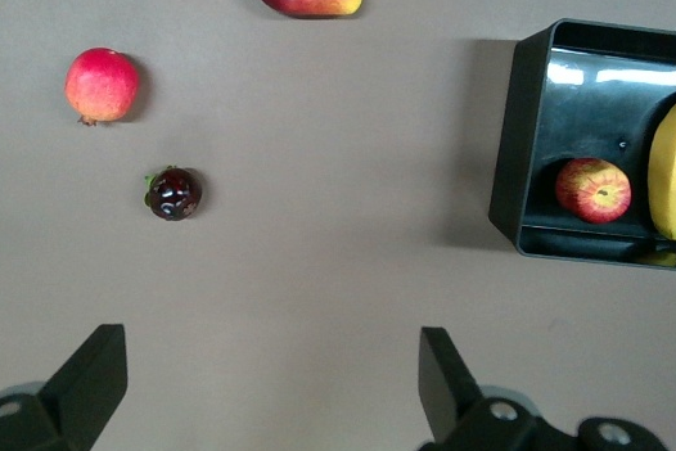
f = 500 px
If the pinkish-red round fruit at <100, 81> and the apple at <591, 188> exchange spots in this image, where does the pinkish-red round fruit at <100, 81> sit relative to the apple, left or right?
right
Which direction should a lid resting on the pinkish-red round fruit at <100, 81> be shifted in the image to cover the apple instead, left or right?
right
